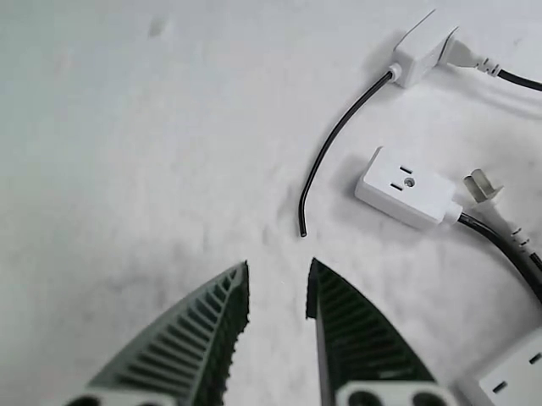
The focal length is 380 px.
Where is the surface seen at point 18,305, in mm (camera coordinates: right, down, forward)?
(-145, 58, 219)

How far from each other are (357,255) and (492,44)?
0.19 m

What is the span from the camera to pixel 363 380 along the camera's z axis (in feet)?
0.27

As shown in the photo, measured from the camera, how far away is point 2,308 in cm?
21.9

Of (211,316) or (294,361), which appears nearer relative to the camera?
(211,316)

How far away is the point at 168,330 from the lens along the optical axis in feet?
0.31

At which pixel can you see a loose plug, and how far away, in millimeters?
(481,184), 212 millimeters

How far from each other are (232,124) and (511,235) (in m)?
0.18

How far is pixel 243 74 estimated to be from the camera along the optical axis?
0.926 feet

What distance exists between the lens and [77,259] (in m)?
0.23

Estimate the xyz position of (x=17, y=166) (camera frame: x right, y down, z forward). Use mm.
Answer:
(-173, -26, 261)

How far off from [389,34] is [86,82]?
0.23 metres

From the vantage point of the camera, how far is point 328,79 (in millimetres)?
274

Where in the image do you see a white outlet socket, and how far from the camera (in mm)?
(406, 186), 211 mm

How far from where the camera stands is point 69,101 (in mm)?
284

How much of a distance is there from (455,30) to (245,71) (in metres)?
0.14

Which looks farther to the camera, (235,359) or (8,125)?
(8,125)

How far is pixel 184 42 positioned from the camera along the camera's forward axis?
0.30 m

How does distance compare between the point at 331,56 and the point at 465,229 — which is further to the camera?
the point at 331,56
